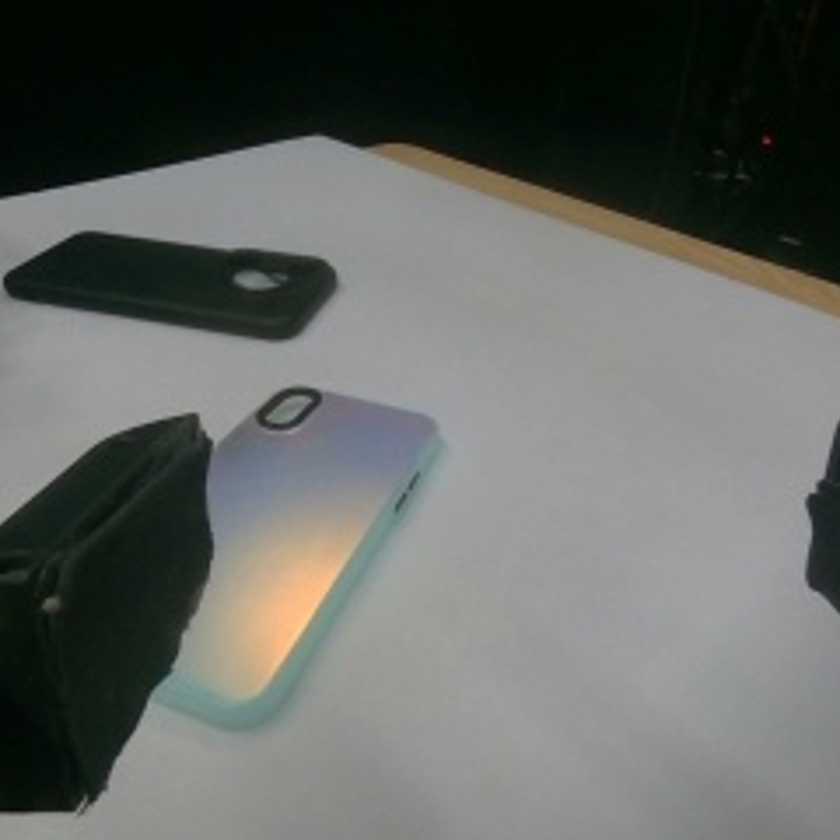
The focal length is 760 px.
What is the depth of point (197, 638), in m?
0.221
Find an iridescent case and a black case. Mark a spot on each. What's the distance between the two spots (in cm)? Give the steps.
Iridescent case: pixel (306, 540), depth ≈ 25.0 cm
Black case: pixel (166, 278), depth ≈ 40.0 cm
Offset across the image ≈ 15.1 cm
Depth offset = 40.0 - 25.0 = 15.0 cm
Straight-line distance = √(offset across the image² + depth offset²) = √(15.1² + 15.0²) = 21.3 cm
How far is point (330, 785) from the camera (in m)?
0.191
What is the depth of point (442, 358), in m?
0.365
